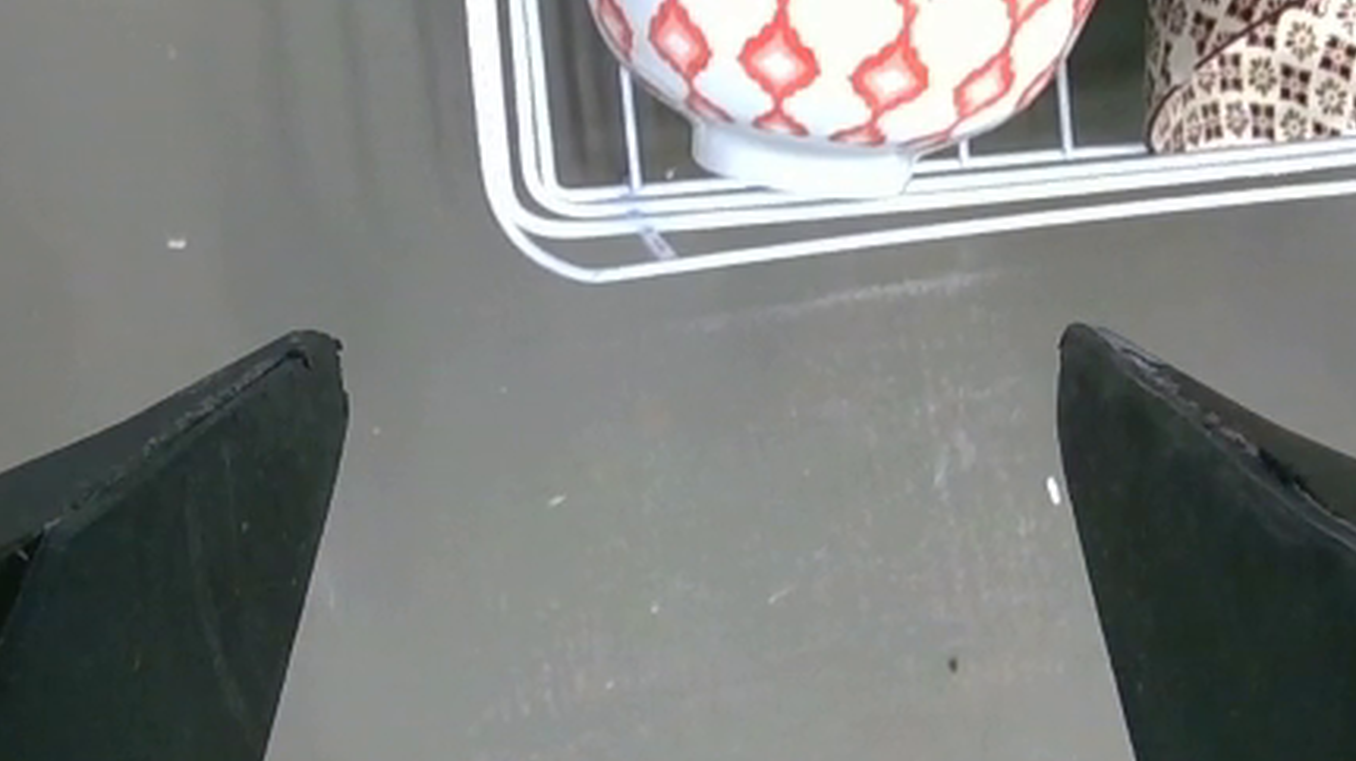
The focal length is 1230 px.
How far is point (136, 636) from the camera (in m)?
0.10
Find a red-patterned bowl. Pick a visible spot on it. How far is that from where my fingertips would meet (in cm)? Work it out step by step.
Where the fingertips would meet: at (694, 358), depth ≈ 14.9 cm
Red-patterned bowl: at (829, 48), depth ≈ 22.6 cm
Forward = object depth - fingertip depth = 22.6 - 14.9 = 7.7 cm
Right of the fingertips ≈ 2.5 cm
Down from the fingertips ≈ -4.7 cm
Straight-line distance = √(forward² + right² + down²) = √(7.7² + 2.5² + (-4.7)²) = 9.4 cm
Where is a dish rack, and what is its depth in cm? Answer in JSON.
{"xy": [596, 190], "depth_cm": 33.3}
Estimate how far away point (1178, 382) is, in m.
0.12
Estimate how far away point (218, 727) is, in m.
0.11
